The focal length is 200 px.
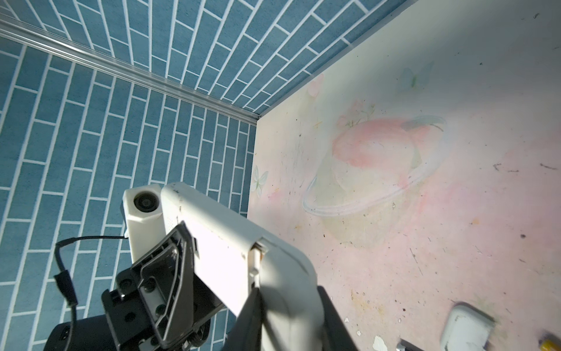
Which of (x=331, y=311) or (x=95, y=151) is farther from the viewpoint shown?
(x=95, y=151)

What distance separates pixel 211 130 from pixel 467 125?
26.51 inches

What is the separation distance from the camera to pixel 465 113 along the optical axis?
0.226 meters

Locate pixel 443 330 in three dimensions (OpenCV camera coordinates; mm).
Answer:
(171, 148, 214)

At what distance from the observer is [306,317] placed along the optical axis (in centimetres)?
7.4

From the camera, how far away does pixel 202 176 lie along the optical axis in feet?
2.196

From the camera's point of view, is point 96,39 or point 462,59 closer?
point 462,59

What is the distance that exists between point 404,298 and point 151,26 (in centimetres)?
65.5

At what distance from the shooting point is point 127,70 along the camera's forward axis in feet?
1.822

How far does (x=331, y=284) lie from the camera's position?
0.346 metres

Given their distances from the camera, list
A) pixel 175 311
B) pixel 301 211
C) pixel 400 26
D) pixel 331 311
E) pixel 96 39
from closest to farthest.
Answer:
pixel 331 311
pixel 175 311
pixel 400 26
pixel 301 211
pixel 96 39

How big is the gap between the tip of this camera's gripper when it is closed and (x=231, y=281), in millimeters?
31

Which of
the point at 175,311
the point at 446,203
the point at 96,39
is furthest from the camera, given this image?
the point at 96,39

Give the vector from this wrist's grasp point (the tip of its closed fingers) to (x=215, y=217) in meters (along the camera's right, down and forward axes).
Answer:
(-0.038, -0.033, 0.017)

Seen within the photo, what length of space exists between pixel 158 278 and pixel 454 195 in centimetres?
30.6

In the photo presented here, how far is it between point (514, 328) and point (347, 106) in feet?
1.103

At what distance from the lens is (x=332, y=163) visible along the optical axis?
15.14 inches

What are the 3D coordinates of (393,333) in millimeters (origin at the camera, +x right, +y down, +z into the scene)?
(139, 179, 254)

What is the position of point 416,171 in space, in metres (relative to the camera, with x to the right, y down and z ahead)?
(0.172, -0.015, 0.260)

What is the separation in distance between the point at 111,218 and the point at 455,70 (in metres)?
0.765

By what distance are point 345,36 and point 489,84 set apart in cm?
28.4

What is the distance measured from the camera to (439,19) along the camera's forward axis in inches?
10.40

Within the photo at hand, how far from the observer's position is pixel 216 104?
690mm

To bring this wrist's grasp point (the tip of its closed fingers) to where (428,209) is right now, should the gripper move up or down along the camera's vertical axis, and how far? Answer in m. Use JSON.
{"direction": "up", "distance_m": 0.022}

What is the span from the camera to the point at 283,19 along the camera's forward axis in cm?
38.1

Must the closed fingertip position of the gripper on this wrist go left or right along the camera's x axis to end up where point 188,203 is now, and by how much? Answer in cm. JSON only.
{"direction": "left", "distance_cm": 6.1}

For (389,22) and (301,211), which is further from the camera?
(301,211)
